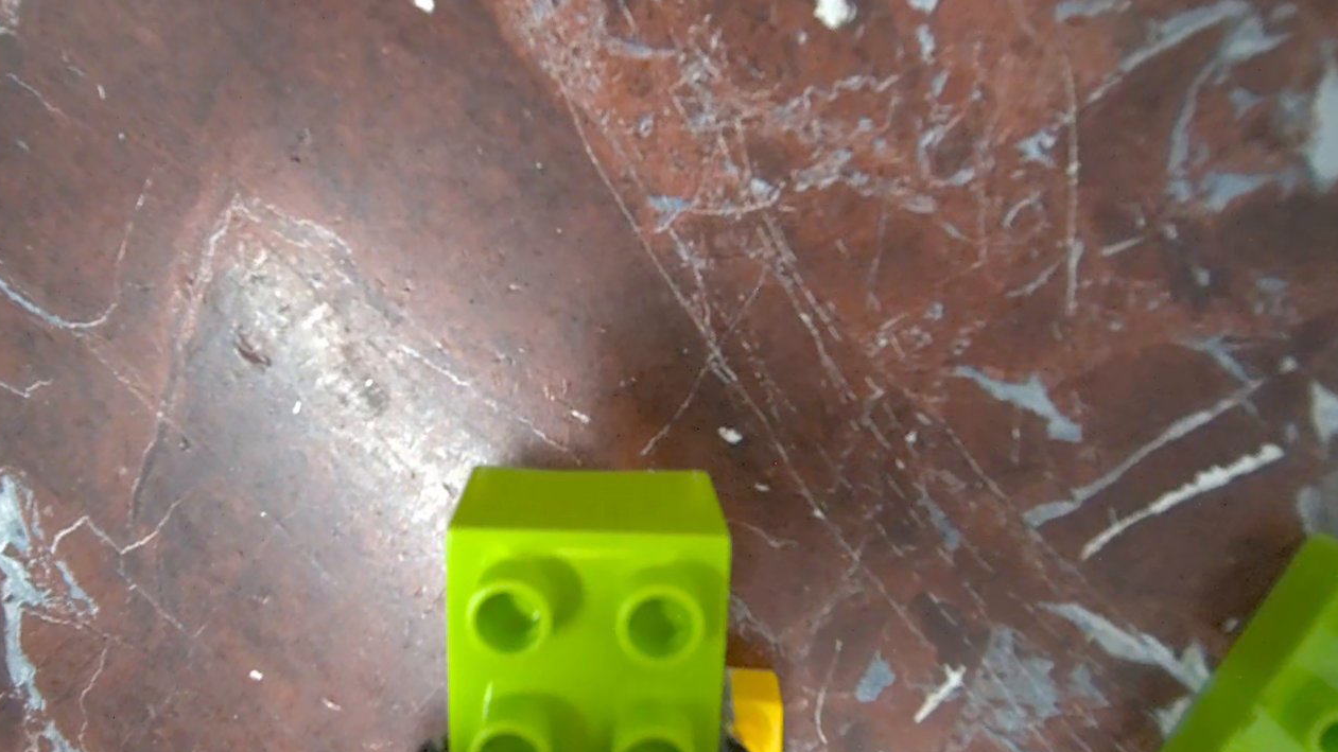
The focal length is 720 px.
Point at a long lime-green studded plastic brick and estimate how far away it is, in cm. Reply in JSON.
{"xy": [581, 557], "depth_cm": 7.8}
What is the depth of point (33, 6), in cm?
12.8
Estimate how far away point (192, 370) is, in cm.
13.7
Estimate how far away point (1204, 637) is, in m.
0.120
